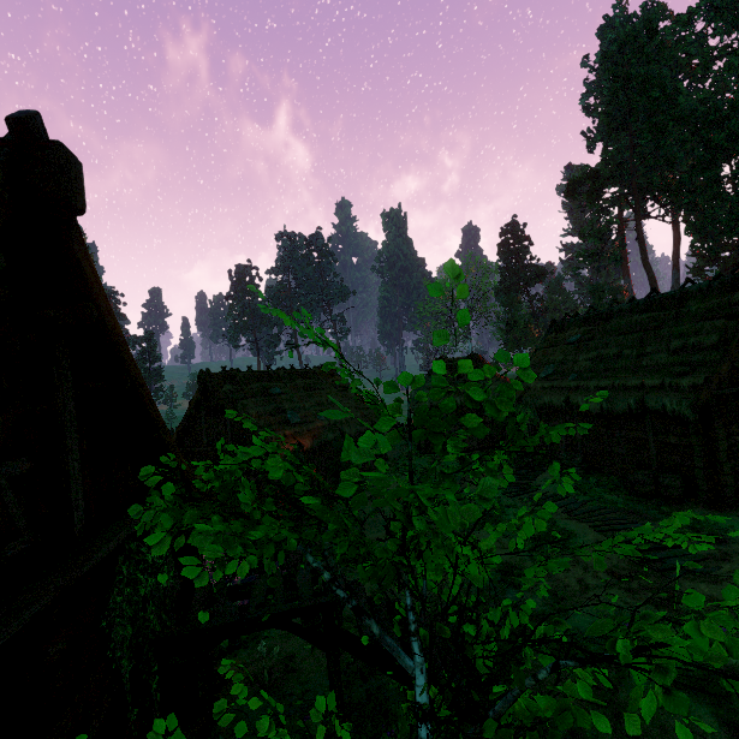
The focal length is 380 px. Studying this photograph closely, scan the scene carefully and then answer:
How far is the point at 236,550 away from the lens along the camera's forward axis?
1.77 m

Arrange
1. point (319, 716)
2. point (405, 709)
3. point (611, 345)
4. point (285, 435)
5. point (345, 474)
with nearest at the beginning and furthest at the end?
point (345, 474) → point (319, 716) → point (405, 709) → point (611, 345) → point (285, 435)

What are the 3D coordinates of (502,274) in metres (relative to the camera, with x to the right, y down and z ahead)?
(20.15, -14.37, 57.86)

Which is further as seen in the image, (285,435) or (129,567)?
(285,435)

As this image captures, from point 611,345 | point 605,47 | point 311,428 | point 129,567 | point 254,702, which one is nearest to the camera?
point 254,702

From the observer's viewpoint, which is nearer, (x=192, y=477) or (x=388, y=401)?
(x=192, y=477)

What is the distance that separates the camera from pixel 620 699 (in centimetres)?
583

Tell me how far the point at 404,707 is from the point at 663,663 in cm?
197

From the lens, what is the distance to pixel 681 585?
842cm

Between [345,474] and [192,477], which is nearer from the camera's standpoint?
[345,474]

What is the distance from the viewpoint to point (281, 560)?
184 cm

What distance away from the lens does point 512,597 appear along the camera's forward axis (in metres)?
8.92

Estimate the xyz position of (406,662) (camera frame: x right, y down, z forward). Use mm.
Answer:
(250, 1975, 2606)

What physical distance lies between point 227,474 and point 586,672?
3.08m

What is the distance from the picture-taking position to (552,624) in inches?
83.7

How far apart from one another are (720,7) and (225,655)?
65.8 metres

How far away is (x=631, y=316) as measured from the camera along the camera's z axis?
18.7 meters

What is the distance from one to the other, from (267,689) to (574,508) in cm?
1135

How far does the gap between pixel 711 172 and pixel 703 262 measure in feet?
85.7

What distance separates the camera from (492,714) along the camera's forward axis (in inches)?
98.6

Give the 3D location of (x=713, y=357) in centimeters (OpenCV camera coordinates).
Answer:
(1172, -41, 1303)

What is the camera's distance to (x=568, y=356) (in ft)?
68.6

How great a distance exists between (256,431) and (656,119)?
4640 cm
